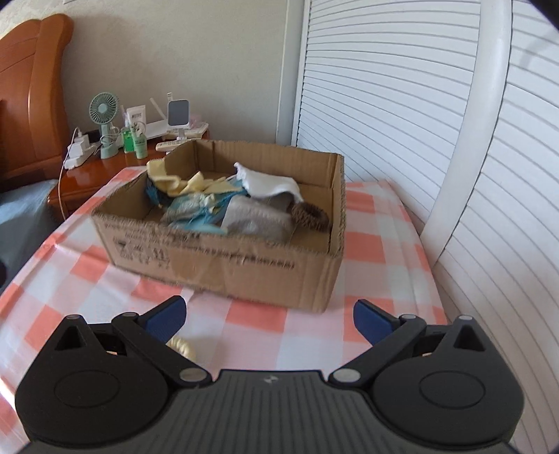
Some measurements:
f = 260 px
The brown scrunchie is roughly 5 cm across.
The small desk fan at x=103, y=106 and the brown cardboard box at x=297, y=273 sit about 79 cm from each other.
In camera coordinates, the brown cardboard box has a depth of 21 cm.
